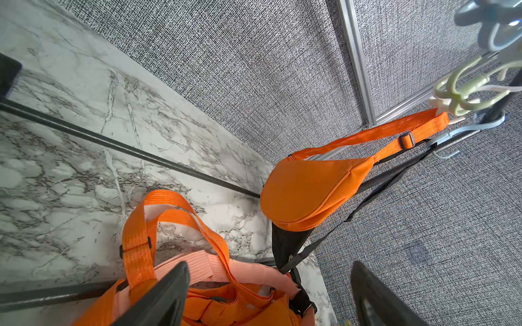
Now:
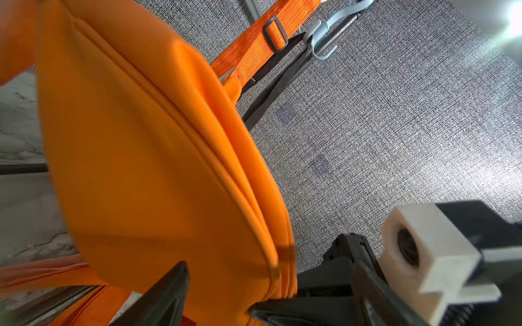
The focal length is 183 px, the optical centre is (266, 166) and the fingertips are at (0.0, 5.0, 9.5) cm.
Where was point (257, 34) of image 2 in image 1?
[393, 139]
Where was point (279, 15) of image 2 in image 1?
[413, 131]
